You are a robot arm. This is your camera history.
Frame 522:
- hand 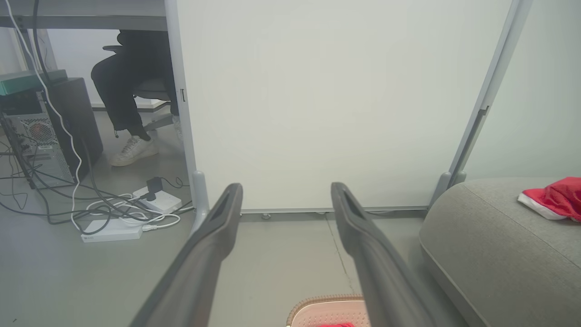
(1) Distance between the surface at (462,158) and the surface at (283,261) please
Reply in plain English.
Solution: Going straight from the surface at (462,158) to the surface at (283,261) covers 794 millimetres.
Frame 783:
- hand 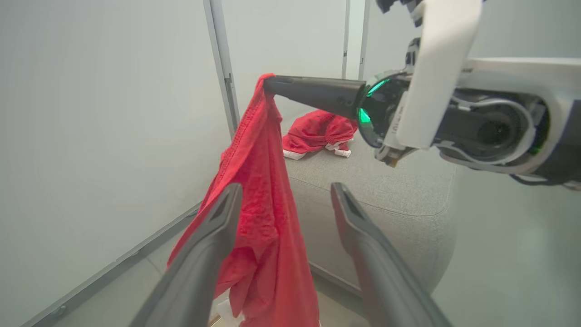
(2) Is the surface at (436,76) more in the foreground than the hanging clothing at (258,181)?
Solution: yes
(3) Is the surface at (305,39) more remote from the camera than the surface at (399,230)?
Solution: yes
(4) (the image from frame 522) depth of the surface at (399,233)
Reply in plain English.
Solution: Looking through the camera, the surface at (399,233) is about 896 millimetres away.
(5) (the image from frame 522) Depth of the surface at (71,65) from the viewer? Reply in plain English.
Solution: The camera is separated from the surface at (71,65) by 2184 millimetres.
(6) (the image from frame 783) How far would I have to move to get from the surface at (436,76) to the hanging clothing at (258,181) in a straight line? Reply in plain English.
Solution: As the crow flies, the surface at (436,76) to the hanging clothing at (258,181) is 139 millimetres.
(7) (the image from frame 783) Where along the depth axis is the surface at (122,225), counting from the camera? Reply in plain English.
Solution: Measured from the camera, the surface at (122,225) is 645 millimetres away.
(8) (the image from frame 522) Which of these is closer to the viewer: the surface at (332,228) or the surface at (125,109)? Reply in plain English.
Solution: Of the surface at (332,228) and the surface at (125,109), the camera is closer to the surface at (332,228).
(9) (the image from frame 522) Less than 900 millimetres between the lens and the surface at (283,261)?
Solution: yes
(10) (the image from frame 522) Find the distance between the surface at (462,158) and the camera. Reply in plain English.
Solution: The depth of the surface at (462,158) is 858 millimetres.
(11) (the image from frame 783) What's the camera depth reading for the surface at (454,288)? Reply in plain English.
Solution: The z-distance from the camera to the surface at (454,288) is 600 millimetres.
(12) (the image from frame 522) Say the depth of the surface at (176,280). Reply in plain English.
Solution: The depth of the surface at (176,280) is 62 millimetres.
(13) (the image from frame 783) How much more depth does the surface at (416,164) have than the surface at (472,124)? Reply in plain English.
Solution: Taking the surface at (472,124) as the reference, the surface at (416,164) is farther away by 349 millimetres.
